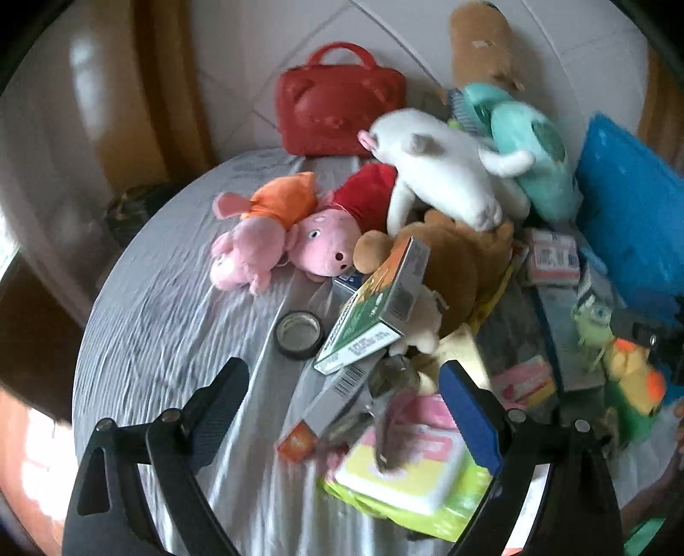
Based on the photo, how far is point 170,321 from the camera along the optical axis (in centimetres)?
30.4

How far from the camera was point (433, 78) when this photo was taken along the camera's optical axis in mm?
490

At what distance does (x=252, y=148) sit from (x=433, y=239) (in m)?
0.690

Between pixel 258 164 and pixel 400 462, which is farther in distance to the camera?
pixel 258 164

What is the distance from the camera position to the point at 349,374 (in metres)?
0.224

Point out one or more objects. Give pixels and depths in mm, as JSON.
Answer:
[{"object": "green box", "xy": [376, 317], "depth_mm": 158}, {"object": "red bag", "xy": [338, 103], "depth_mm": 456}, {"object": "tape roll", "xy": [298, 334], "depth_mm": 282}, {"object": "yellow-green packet", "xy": [406, 479], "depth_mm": 129}, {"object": "round table", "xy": [171, 308], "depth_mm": 318}]

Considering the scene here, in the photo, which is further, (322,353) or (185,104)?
(185,104)

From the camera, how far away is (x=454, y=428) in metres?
0.154

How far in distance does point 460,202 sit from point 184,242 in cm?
43.8

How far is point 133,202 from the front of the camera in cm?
54.7

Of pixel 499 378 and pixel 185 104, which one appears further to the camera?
pixel 185 104

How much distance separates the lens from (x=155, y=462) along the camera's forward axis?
47 mm

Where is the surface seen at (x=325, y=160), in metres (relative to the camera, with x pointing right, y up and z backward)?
(-0.039, 0.311, -0.582)

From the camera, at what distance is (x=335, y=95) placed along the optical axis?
44.4cm

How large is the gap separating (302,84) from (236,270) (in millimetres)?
444

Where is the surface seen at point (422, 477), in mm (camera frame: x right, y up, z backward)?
(49, -115, -124)

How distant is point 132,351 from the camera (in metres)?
0.272

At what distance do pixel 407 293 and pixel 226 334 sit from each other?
22.9 cm
